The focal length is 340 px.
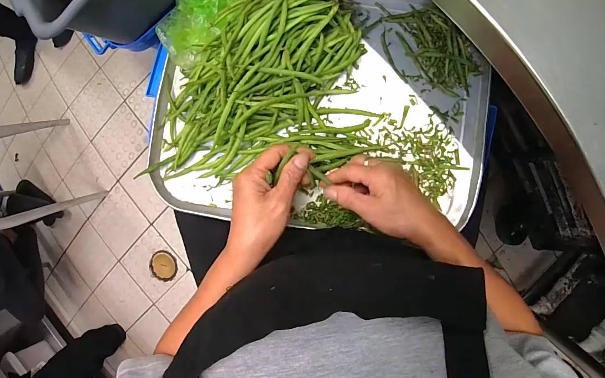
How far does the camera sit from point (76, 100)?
42.96 inches

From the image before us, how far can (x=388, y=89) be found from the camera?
439mm

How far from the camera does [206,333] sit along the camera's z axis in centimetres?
22.9

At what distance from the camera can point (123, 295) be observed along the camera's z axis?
1.098 meters

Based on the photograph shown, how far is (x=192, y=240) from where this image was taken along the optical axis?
22.21 inches

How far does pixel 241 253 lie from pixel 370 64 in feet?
1.001

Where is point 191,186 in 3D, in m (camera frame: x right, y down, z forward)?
(-0.158, -0.006, 0.467)

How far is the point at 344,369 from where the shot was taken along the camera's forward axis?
187mm

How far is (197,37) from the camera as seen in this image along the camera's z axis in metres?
0.440

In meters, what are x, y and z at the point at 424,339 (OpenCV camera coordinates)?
(0.080, 0.095, 0.193)

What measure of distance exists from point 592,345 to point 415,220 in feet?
2.652

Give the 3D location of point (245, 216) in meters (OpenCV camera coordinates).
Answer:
(-0.055, 0.026, 0.322)

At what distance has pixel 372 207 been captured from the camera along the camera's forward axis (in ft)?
1.082

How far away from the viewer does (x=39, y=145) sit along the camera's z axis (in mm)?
1111
